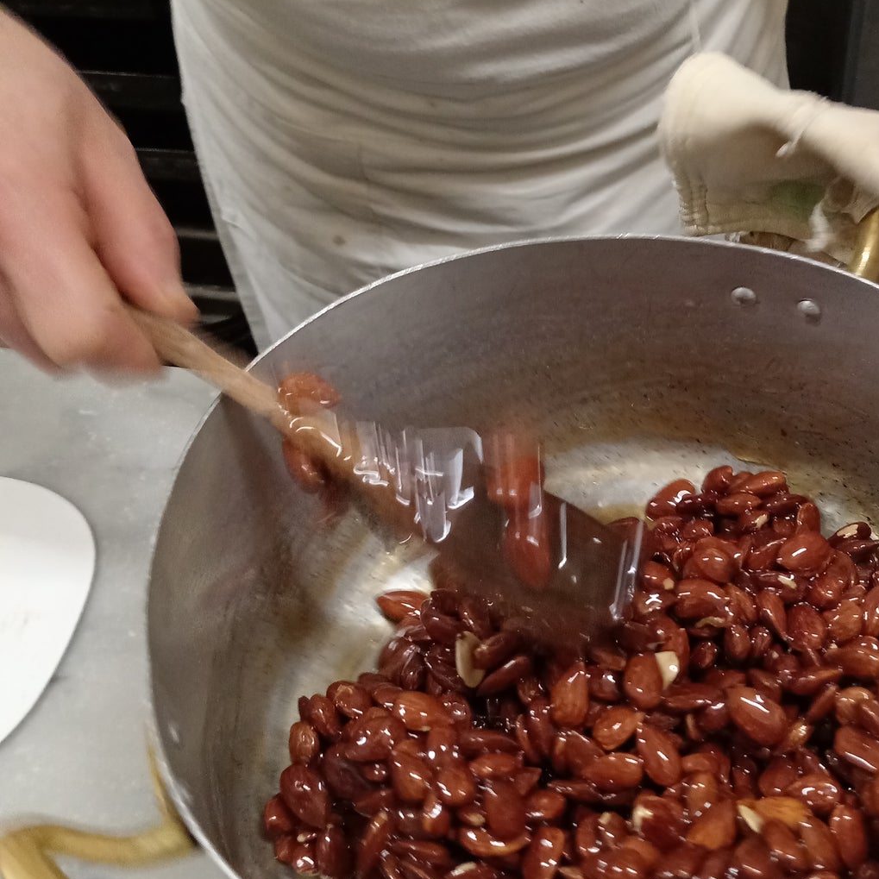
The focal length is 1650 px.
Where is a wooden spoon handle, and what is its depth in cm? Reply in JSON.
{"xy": [293, 427], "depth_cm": 61.7}
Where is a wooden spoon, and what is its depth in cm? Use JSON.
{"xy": [442, 501], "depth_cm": 63.5}
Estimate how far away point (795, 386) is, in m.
0.71
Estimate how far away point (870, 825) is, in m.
0.61
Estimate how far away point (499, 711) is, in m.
0.67
